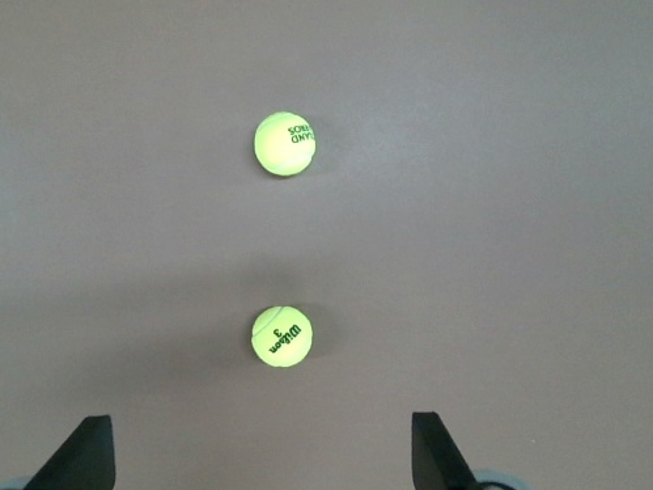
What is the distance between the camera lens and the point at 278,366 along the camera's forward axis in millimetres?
611

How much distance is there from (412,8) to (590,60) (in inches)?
8.56

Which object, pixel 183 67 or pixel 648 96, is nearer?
pixel 183 67

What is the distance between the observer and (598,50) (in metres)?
0.603

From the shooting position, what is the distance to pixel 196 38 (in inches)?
22.42

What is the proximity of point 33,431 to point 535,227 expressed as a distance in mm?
656

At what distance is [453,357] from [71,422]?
472 mm

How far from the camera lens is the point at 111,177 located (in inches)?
22.70

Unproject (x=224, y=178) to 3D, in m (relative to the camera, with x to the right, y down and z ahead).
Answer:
(-0.120, -0.077, 0.586)

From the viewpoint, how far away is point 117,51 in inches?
22.21

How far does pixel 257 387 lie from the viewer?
612mm

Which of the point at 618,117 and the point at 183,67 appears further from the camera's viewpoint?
the point at 618,117

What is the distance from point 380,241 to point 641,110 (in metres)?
0.345

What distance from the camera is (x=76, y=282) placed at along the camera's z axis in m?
0.585

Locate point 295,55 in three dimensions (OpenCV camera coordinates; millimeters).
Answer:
(-37, -218, 579)

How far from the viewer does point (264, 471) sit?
2.041ft

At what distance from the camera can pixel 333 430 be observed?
62.3cm

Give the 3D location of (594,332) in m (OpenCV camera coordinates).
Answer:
(0.326, 0.106, 0.634)

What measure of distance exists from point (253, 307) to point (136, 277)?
0.469 ft

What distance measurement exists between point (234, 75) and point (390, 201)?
0.763 ft

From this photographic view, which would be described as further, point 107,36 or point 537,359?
point 537,359
